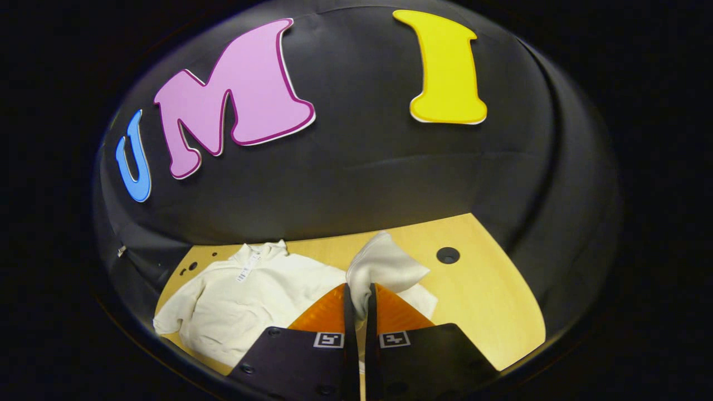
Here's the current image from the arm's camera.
[request] I need to know if the surface at [486, 126] is closer than 60 cm to the camera.
[reply] Yep.
[request] What is the distance between the camera and the tabletop seen at [489, 301] (cm)? Roughly is fine. Just the number.
[reply] 22
[request] From the camera, how far is the garment seen at [245, 301] (cm)? Roughly is fine. Just the number.
[reply] 29
